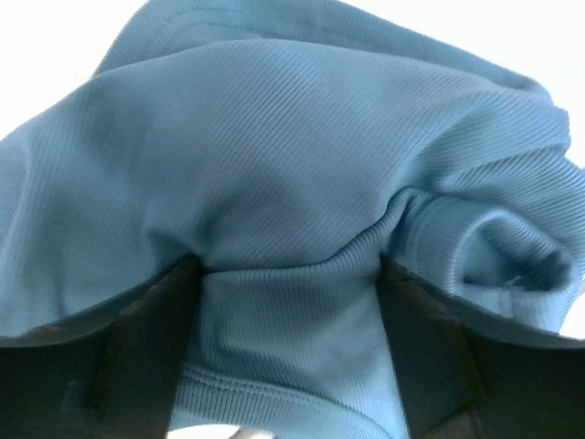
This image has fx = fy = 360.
How far away from the viewer does the spot at (390, 302) sit (centimetres)? about 13.0 cm
How far away from the viewer does the spot at (429, 157) sit (centimetres)? about 13.2 cm
How far is the spot at (93, 401) from where the picture was taken (centimetres)? about 7.1 cm
For the spot at (505, 405) and the spot at (330, 24), which is farther from the camera? the spot at (330, 24)
Give me the range from the camera to the spot at (534, 130). Use centimetres. about 12.6 cm
